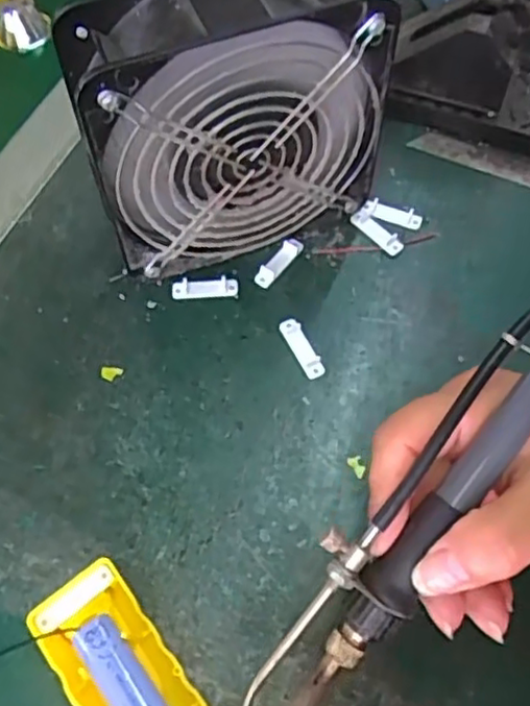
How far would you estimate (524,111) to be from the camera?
1.535 feet

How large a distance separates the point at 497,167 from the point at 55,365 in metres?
0.298

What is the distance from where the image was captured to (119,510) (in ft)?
1.124

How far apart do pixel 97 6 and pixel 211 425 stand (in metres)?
0.208

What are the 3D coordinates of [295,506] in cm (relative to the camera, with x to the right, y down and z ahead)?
(1.5, 7.3, 34.3)

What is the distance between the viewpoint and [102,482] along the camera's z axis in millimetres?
349

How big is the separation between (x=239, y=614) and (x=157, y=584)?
0.040 m

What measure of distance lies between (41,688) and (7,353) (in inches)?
6.55

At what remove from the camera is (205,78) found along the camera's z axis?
0.292 meters

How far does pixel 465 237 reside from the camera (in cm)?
41.8

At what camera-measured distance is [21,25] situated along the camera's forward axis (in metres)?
0.510

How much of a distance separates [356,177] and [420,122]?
0.334 feet

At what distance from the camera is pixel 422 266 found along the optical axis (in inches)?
16.05

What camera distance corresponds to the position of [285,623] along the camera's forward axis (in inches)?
12.54

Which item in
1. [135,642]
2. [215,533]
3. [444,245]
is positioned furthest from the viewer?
[444,245]

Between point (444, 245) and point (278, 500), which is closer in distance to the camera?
point (278, 500)

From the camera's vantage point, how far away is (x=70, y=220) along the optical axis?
1.388 ft

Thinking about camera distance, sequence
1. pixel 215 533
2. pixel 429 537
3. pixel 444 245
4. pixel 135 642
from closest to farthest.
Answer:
pixel 429 537 < pixel 135 642 < pixel 215 533 < pixel 444 245

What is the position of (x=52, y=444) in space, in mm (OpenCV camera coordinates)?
(-108, 46, 356)

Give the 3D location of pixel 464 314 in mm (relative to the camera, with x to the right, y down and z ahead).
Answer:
(110, -22, 392)

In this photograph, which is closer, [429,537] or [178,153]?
[429,537]

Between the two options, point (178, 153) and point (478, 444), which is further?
point (178, 153)

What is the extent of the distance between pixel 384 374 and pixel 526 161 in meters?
0.183
